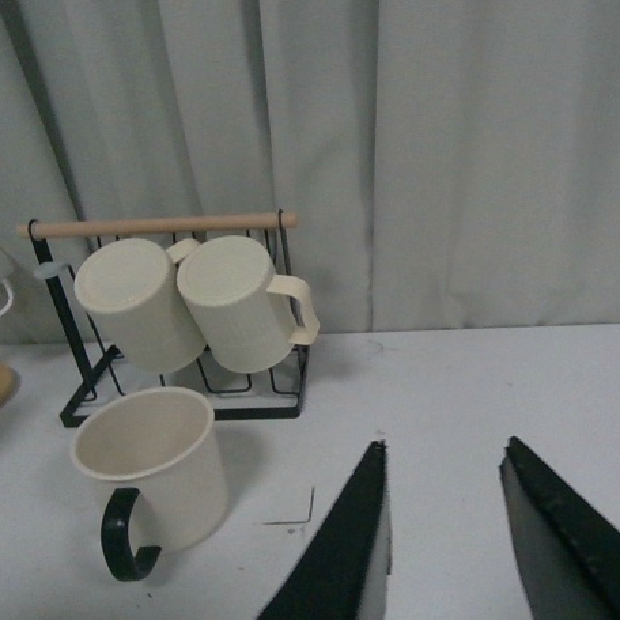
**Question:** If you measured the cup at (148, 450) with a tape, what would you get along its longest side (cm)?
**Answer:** 11.7 centimeters

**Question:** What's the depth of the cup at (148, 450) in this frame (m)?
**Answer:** 0.423 meters

